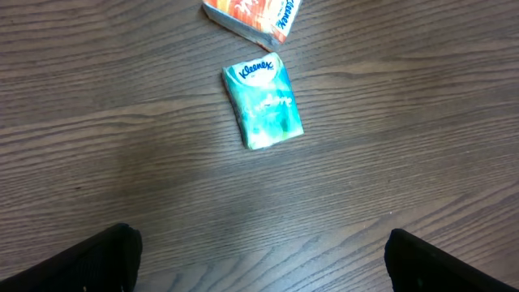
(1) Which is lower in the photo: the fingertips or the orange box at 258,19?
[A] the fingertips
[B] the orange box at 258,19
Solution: [A]
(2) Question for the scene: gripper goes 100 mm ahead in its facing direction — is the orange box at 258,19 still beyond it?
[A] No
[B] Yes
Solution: [B]
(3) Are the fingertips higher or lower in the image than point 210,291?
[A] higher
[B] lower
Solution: [A]
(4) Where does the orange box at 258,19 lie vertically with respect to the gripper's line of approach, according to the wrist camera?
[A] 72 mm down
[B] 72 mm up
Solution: [B]
